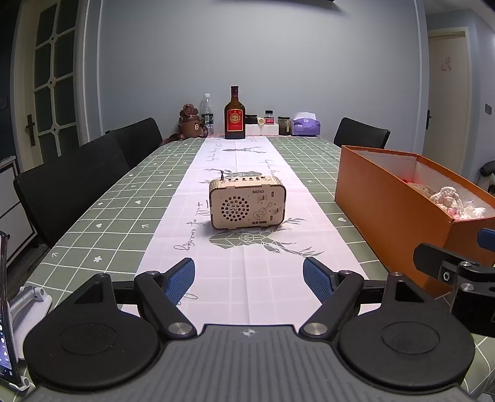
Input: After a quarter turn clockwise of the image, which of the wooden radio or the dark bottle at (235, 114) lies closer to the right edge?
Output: The dark bottle.
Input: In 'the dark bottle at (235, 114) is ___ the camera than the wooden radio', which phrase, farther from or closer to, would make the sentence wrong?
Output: Closer to.
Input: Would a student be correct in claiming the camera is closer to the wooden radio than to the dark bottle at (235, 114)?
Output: Yes.
